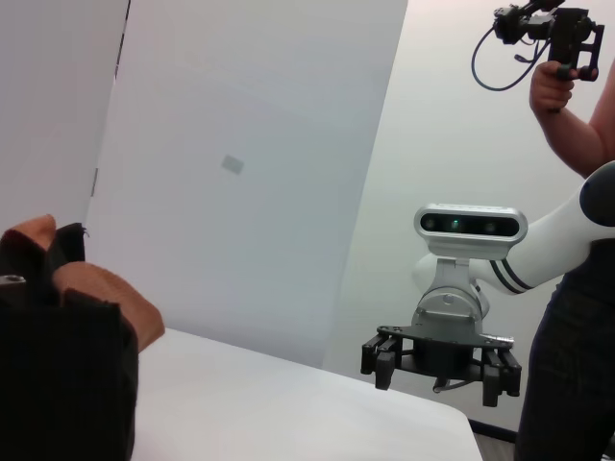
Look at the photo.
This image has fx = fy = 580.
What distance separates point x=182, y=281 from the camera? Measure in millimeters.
933 mm
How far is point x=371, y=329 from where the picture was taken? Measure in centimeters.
231 cm
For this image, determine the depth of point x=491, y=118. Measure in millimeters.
2214 mm
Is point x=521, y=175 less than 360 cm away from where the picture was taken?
yes
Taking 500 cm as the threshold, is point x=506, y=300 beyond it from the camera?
no
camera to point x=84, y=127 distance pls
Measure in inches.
34 in
